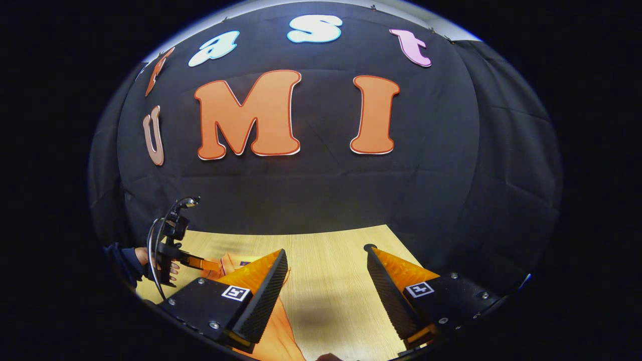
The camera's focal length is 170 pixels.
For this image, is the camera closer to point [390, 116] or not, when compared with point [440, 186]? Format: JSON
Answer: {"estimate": true}
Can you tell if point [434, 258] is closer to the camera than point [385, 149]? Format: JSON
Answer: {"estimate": false}
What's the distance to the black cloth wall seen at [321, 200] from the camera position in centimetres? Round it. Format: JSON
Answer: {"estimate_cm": 57}
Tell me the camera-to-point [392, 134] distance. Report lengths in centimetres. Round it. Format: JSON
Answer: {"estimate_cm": 49}
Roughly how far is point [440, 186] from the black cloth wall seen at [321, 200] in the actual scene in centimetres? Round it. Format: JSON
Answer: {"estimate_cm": 56}
